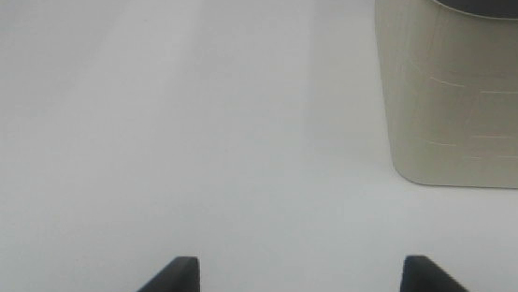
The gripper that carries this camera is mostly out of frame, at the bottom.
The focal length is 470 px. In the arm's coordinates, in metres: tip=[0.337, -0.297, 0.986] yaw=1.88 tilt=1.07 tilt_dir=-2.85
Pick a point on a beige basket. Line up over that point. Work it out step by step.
Beige basket: at (487, 99)
Going straight down, the gripper lands: below the picture
Offset right in the picture: about 0.154 m
Offset up in the picture: about 0.220 m
Picture right, in the arm's axes = (cos(yaw), sin(yaw)) = (cos(1.88), sin(1.88)) = (-0.304, 0.953)
Picture up, in the arm's axes = (-sin(yaw), cos(yaw)) = (-0.953, -0.304)
Move = offset right * picture right + offset up * picture up = 0.154 * (-0.304, 0.953) + 0.220 * (-0.953, -0.304) = (-0.256, 0.080) m
New position = tip + move = (0.337, -0.297) + (-0.256, 0.080) = (0.081, -0.217) m
Length of the move = sqrt((-0.256)^2 + 0.080^2) = 0.268 m
Lined up already (within 0.02 m)? 0.268 >= 0.02, so no
